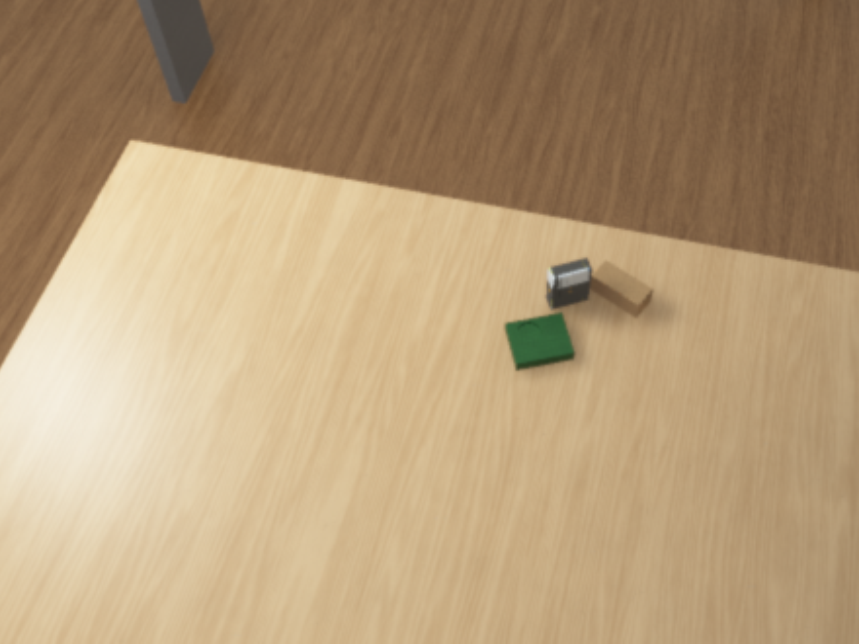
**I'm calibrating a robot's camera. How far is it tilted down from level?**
57 deg.

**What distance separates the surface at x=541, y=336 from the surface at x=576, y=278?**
7.6 cm.

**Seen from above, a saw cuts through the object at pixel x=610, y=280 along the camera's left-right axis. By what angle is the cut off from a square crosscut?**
45 deg.

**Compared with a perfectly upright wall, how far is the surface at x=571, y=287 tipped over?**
0 deg.

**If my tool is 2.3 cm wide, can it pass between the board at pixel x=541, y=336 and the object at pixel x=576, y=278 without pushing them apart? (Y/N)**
N.

